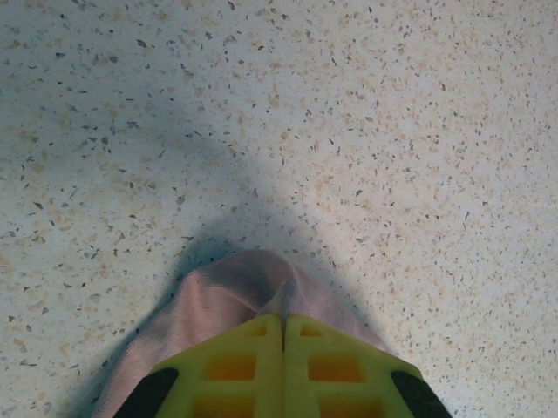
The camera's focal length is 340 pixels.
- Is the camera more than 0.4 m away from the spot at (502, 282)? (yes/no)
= no
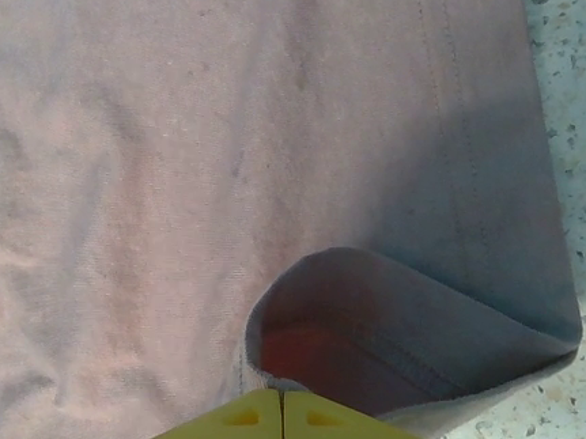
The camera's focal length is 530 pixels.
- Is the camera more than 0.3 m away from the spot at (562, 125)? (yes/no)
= no
